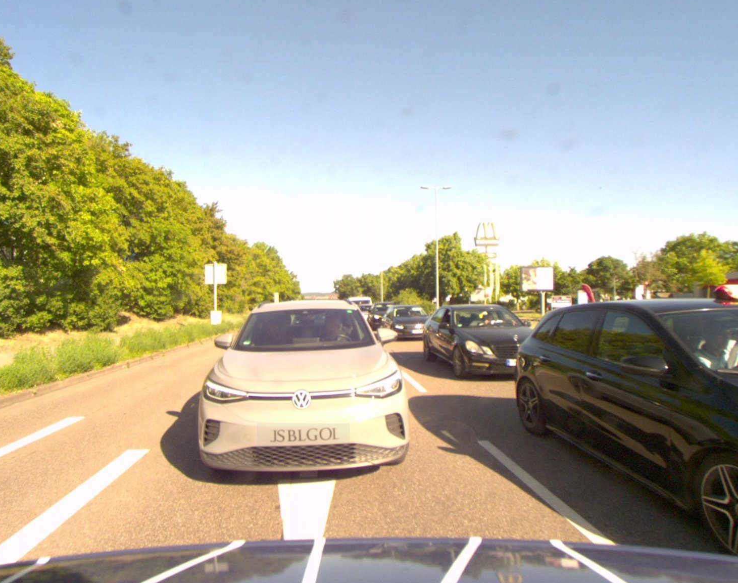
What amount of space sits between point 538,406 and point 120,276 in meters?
20.2

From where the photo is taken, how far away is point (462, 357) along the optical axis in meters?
9.10

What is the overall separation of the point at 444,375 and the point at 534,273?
48.0 m

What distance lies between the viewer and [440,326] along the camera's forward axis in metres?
11.5

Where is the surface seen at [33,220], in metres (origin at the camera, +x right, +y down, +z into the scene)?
(-10.25, -2.17, 12.99)

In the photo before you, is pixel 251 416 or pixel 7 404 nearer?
pixel 251 416

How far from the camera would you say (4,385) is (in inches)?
289

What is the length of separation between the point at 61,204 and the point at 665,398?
625 inches

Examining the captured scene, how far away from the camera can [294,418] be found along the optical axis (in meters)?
3.48

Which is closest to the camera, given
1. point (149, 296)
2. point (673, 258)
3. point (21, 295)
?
point (21, 295)

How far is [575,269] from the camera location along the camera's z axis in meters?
67.6

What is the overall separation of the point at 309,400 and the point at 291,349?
3.70ft

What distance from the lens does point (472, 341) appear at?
933 cm

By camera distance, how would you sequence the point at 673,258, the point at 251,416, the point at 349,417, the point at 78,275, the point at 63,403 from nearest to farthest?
the point at 251,416
the point at 349,417
the point at 63,403
the point at 78,275
the point at 673,258

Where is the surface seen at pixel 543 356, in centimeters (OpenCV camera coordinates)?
(187, 73, 531)

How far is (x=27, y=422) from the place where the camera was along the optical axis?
6.60m

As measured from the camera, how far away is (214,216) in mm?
45737

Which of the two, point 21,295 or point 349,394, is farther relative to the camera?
point 21,295

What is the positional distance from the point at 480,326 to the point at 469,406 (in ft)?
16.4

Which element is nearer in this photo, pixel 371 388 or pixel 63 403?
pixel 371 388

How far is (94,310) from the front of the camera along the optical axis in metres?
18.8

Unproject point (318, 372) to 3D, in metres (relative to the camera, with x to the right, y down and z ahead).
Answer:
(-0.50, 0.76, 4.30)

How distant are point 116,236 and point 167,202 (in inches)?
451
